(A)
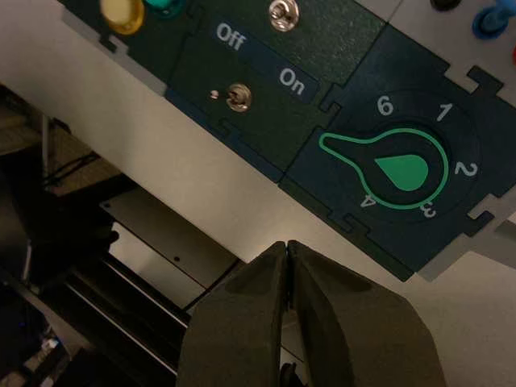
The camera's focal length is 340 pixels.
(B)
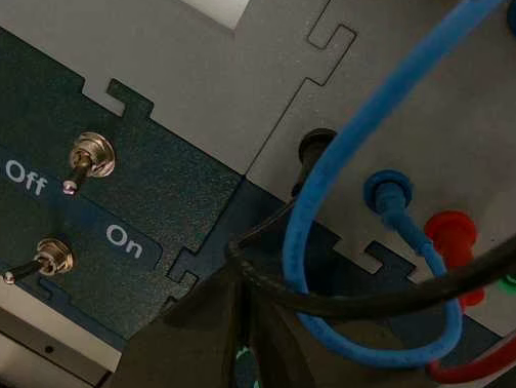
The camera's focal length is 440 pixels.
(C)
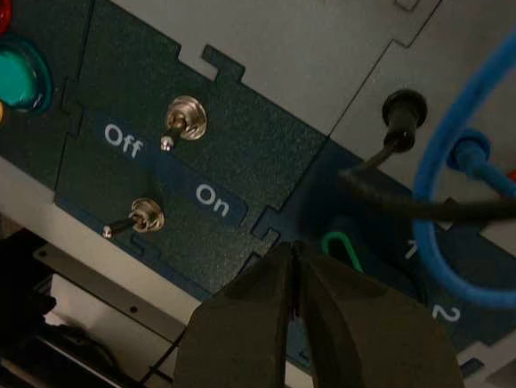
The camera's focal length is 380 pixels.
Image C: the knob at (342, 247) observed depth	6 inches
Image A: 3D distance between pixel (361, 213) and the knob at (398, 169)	2 inches
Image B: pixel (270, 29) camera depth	5 inches
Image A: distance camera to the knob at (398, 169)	7 inches
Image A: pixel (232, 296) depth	3 inches
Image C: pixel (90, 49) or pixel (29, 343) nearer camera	Pixel (90, 49)
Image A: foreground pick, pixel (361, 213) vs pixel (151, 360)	Pixel (361, 213)
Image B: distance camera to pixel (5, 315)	19 inches
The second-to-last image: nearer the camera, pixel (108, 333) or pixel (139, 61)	Pixel (139, 61)
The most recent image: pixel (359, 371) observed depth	3 inches
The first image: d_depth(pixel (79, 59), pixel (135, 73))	5 inches
